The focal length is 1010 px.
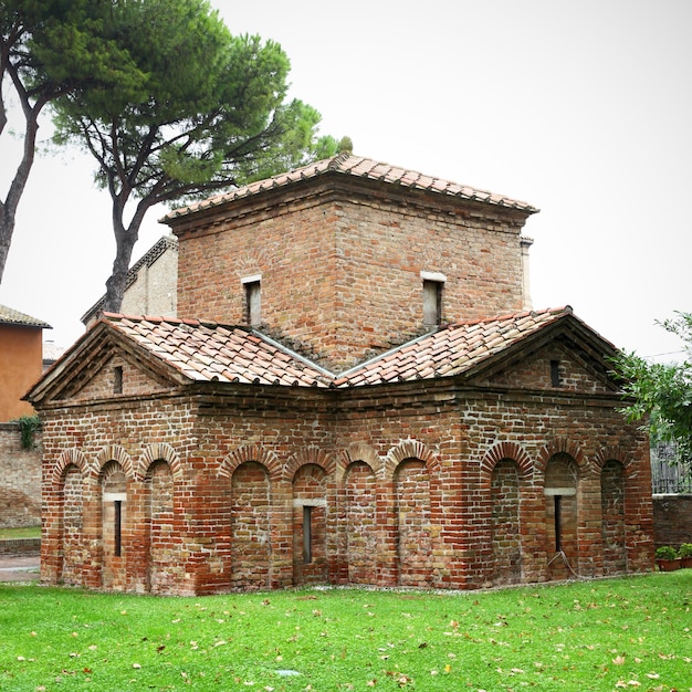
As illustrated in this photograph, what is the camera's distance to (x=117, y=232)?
27.1m

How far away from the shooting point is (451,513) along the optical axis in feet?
47.4

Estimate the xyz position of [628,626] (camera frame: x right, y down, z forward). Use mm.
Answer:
(3150, 3126, 11273)

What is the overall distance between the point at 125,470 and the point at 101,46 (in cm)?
1250

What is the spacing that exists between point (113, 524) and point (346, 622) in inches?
233

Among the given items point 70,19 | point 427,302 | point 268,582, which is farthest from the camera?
point 70,19

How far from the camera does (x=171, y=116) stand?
25859 mm

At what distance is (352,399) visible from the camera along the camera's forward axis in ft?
52.0

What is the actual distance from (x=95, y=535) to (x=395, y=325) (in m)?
6.06

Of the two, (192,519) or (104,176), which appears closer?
(192,519)

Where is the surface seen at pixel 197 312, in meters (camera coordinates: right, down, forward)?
(-2.84, -0.64, 19.31)

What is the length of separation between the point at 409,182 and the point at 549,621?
867cm

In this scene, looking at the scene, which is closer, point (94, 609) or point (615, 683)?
point (615, 683)

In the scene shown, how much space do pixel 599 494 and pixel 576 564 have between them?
46.4 inches

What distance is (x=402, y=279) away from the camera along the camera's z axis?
1770 cm

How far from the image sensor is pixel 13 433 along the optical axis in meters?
30.8

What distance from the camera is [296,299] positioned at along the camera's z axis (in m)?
17.5

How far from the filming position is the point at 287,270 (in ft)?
58.2

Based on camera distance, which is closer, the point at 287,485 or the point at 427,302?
the point at 287,485

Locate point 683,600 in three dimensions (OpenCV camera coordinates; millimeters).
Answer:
(4419, 3334, 13227)

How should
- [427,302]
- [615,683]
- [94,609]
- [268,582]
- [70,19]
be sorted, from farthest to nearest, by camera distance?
[70,19]
[427,302]
[268,582]
[94,609]
[615,683]

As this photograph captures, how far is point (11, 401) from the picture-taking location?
119 ft

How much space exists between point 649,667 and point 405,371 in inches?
272
